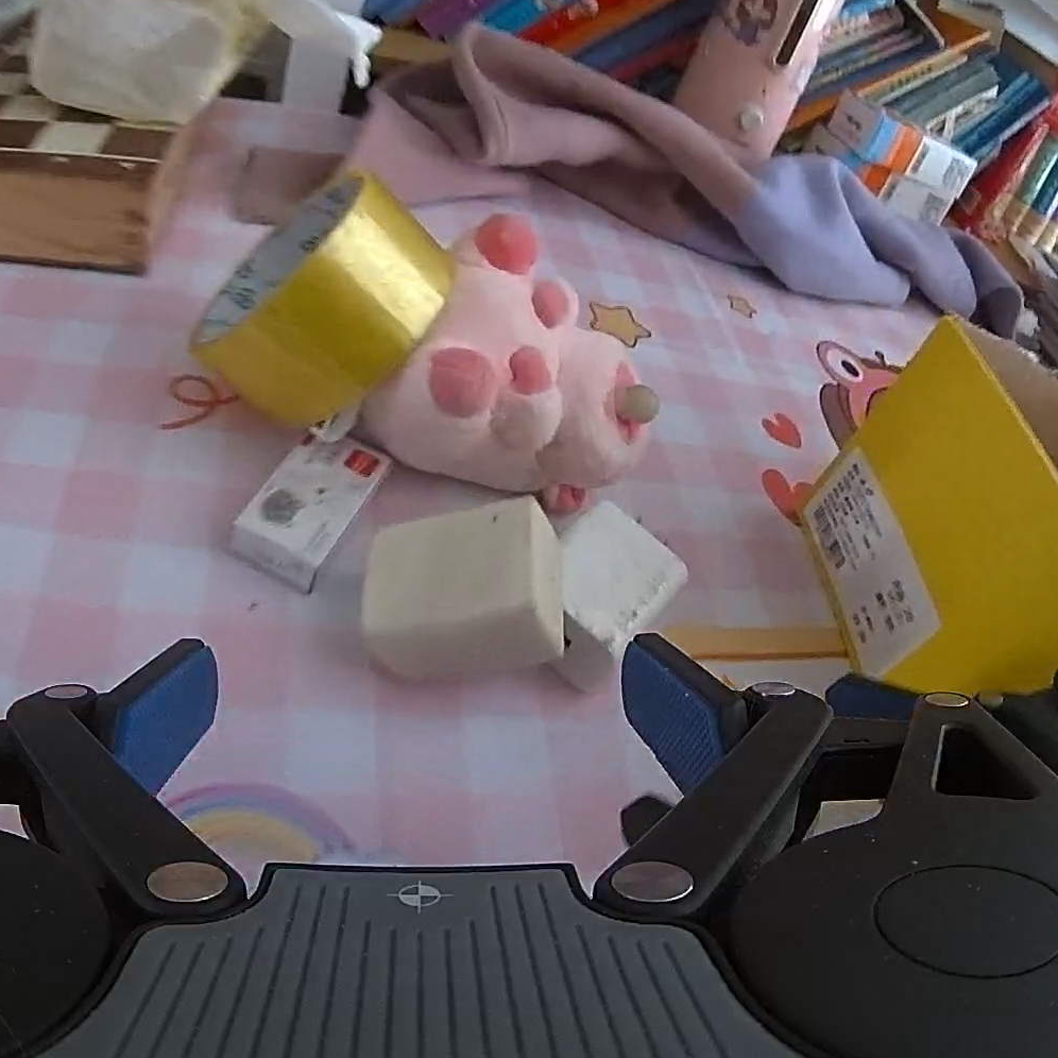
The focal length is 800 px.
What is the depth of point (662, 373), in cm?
38.0
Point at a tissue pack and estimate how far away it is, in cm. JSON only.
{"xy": [136, 37], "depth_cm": 29.4}
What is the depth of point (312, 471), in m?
0.26
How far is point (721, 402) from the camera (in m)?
0.38
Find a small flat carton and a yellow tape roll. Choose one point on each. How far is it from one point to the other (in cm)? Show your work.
Small flat carton: pixel (310, 510), depth ~ 25.1 cm
Yellow tape roll: pixel (325, 296), depth ~ 22.8 cm
Offset in the image plane ~ 6.4 cm
Depth offset = 25.1 - 22.8 = 2.3 cm
Total distance = sqrt(offset in the image plane**2 + depth offset**2) = sqrt(6.4**2 + 2.3**2) = 6.8 cm
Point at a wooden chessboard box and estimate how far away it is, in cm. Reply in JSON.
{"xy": [16, 176], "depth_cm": 29.0}
